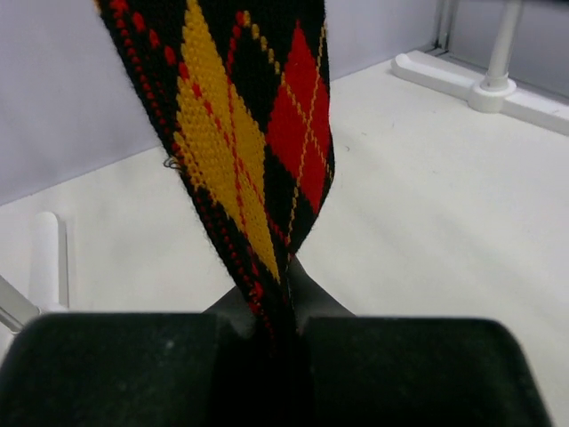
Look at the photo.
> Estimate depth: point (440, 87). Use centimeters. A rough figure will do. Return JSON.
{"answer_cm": 55}
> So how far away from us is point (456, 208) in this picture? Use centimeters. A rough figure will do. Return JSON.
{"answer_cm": 37}
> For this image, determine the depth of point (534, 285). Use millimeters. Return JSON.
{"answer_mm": 296}
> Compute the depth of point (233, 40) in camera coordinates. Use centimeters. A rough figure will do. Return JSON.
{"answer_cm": 7}
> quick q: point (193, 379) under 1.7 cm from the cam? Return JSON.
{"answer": false}
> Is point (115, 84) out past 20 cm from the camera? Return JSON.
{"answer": true}
